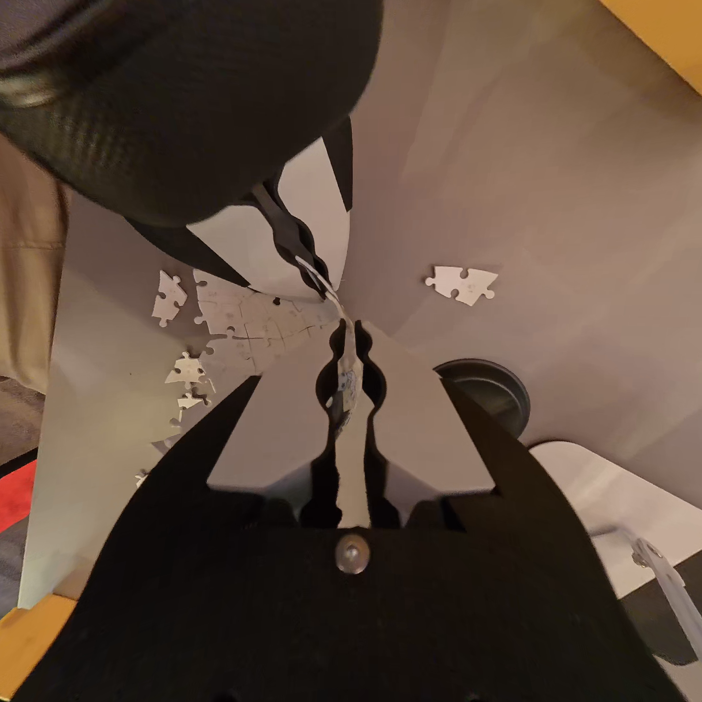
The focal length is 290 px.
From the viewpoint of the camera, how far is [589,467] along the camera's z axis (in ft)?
0.760

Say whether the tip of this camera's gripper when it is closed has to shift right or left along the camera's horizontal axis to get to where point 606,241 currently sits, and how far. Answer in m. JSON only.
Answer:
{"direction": "right", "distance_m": 0.155}

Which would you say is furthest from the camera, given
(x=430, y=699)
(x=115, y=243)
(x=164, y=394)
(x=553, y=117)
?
(x=164, y=394)

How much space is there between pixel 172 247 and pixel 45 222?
0.248m

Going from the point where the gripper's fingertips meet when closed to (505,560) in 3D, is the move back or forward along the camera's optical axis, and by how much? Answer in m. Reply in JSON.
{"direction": "back", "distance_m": 0.103}

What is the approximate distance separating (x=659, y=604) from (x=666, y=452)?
17.6 centimetres

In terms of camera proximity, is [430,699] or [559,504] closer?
[430,699]

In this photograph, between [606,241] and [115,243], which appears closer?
[606,241]

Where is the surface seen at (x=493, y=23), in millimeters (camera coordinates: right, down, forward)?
(74, -170, 153)

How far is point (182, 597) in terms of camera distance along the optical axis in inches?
1.74

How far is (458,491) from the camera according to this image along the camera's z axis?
64 millimetres

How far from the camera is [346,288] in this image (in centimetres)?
21.4

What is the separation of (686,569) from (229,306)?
447 millimetres

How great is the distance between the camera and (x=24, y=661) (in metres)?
0.368

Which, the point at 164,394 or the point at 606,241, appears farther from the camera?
the point at 164,394

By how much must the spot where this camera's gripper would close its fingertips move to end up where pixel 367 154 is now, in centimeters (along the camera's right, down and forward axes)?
(1.0, -10.7, 3.0)

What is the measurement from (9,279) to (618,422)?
1.705ft

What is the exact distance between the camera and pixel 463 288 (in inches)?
7.87

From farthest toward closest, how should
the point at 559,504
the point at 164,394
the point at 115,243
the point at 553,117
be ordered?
the point at 164,394, the point at 115,243, the point at 553,117, the point at 559,504

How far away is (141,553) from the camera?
0.053 meters

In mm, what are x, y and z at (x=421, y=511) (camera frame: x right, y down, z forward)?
(14, 32, 59)

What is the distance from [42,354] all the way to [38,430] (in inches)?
62.52

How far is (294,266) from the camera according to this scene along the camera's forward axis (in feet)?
0.497

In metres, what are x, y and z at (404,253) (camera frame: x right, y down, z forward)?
(0.037, -0.066, 0.200)

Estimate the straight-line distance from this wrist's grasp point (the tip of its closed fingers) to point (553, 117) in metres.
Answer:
0.160

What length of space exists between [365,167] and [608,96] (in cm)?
13.2

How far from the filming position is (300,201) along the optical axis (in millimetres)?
131
